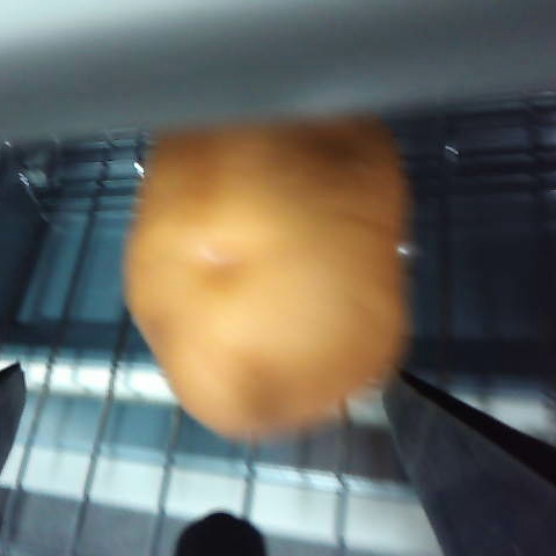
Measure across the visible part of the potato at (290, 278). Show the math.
True size ~ 5.5 cm
Opposite edges: (125, 289), (401, 271)
Size in pixels = sqrt((401 - 125)**2 + (289 - 271)**2) = 277 px
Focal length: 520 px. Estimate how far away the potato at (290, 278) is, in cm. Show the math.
Distance = focal length * true size / size in pixels = 520 * 5.5 / 277 = 10.3 cm
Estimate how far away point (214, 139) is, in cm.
10.2
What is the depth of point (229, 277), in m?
0.096
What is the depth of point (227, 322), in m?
0.094
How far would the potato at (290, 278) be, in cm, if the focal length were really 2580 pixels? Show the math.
Distance = focal length * true size / size in pixels = 2580 * 5.5 / 277 = 51.2 cm
